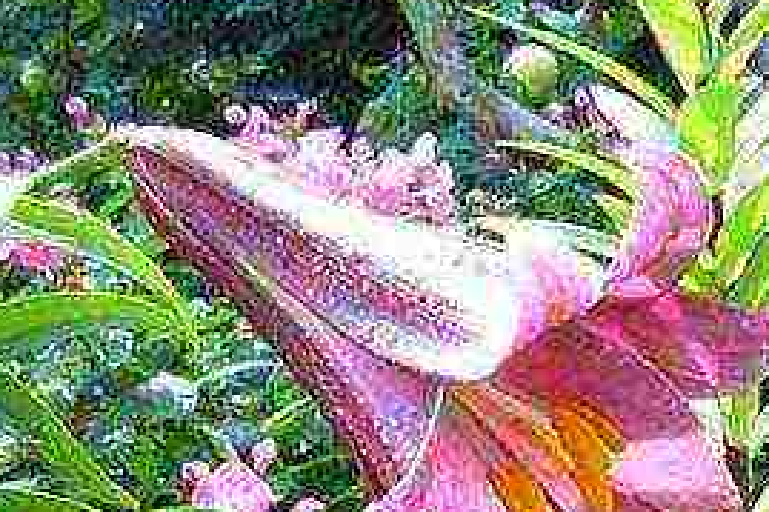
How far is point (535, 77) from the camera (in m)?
2.578
